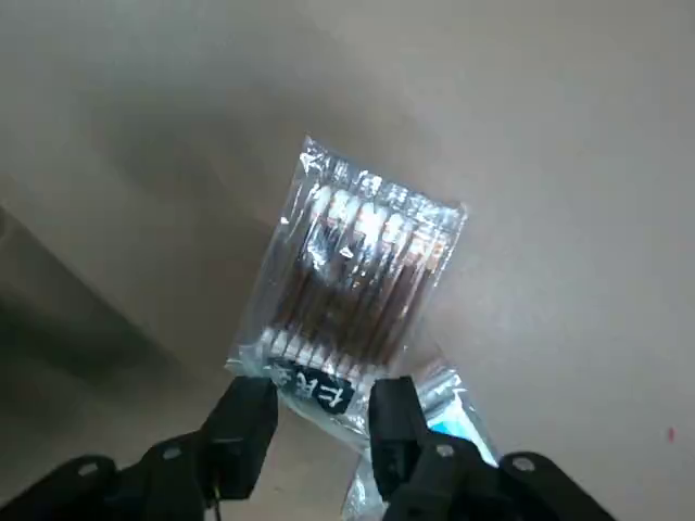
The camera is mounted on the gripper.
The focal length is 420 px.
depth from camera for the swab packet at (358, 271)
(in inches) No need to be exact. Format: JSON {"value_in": 7}
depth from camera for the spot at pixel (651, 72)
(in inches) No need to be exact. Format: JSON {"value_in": 7}
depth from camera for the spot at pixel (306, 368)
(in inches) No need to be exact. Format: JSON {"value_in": 7}
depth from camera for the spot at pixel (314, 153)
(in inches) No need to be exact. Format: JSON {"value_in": 7}
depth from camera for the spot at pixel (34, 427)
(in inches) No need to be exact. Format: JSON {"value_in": 8}
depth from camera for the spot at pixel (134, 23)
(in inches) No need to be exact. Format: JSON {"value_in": 6}
